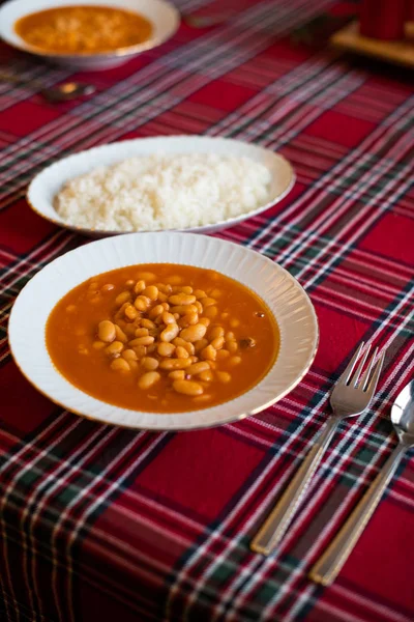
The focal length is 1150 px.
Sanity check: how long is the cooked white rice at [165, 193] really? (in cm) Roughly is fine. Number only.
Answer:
19
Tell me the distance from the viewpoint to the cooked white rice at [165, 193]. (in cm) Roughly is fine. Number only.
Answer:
98
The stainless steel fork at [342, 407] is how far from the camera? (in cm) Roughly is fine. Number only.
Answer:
82
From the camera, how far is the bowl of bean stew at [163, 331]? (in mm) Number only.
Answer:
832
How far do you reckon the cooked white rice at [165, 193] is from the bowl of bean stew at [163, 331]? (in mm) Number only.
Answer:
188
